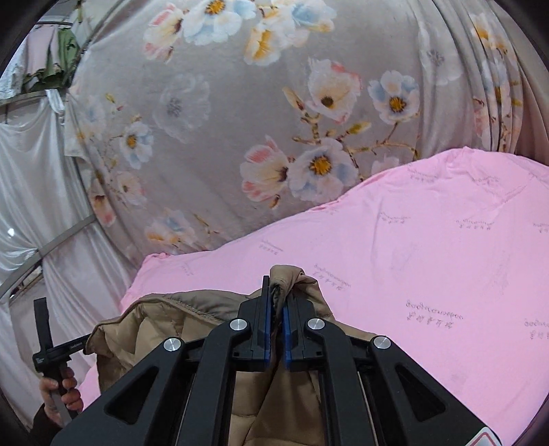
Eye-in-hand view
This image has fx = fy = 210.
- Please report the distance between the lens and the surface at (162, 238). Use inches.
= 33.5
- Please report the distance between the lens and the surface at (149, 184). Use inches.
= 27.0
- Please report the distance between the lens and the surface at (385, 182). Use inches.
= 22.8
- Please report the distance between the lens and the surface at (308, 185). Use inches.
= 25.9
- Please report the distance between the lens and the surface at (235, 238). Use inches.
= 31.7
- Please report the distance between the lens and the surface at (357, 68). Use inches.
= 16.3
